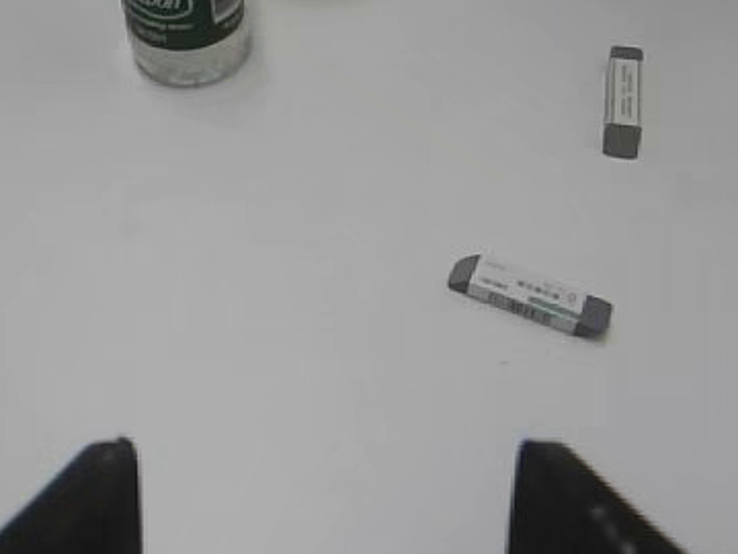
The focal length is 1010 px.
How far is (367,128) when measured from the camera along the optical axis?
47.3 cm

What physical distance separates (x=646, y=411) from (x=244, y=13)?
26.1cm

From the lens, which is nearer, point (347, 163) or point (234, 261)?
point (234, 261)

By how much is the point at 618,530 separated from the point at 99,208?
373 mm

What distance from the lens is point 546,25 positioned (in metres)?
0.52

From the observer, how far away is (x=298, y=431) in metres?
0.38

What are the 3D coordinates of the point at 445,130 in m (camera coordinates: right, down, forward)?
(0.036, -0.069, 0.474)

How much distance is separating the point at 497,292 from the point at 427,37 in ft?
0.54

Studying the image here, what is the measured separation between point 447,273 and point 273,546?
0.14 m

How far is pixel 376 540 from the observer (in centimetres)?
35.5

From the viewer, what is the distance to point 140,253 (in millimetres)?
424

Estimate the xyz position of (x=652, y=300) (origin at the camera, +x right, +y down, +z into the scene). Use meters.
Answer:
(0.115, 0.009, 0.420)

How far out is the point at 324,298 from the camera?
1.359ft

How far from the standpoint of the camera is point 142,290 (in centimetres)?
41.3

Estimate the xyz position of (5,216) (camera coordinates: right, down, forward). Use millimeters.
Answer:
(-159, -26, 433)

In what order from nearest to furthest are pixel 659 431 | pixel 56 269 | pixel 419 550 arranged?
pixel 419 550 → pixel 659 431 → pixel 56 269

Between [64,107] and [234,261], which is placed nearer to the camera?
[234,261]

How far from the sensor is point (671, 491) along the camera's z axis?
0.37 m

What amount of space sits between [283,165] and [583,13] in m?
0.18

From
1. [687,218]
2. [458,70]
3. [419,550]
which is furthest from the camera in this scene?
[458,70]

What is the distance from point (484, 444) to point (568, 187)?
5.33 inches

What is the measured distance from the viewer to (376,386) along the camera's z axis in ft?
1.28

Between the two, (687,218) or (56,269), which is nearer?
(56,269)
